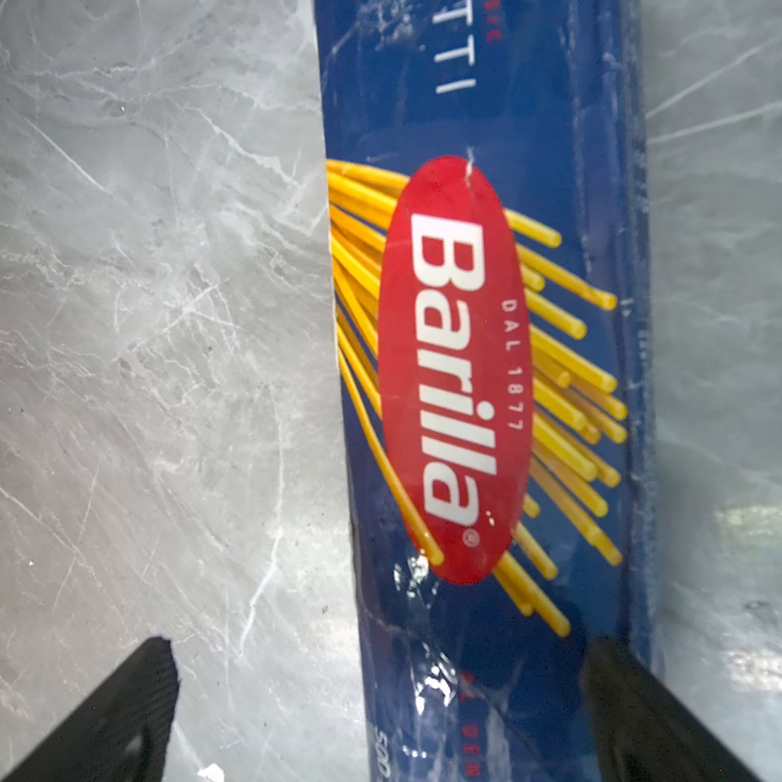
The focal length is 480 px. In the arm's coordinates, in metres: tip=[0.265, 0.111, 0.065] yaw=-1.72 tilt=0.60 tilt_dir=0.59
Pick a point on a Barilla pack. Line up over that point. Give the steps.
Barilla pack: pixel (479, 80)
Spot straight below the gripper: (400, 634)
Offset right in the picture ≈ 0.016 m
Offset up in the picture ≈ 0.111 m
Picture right, in the arm's axes = (cos(yaw), sin(yaw)) = (cos(-1.72), sin(-1.72)) = (-0.149, -0.989)
Picture up, in the arm's axes = (-sin(yaw), cos(yaw)) = (0.989, -0.149)
Move = offset right · picture right + offset up · picture up = 0.016 · (-0.149, -0.989) + 0.111 · (0.989, -0.149) = (0.107, -0.032) m
Goal = tip + move = (0.265, 0.111) + (0.107, -0.032) = (0.372, 0.079) m
Length of the move = √(0.107² + (-0.032)²) = 0.112 m
Lined up already (within 0.02 m)? 0.112 ≥ 0.02, so no
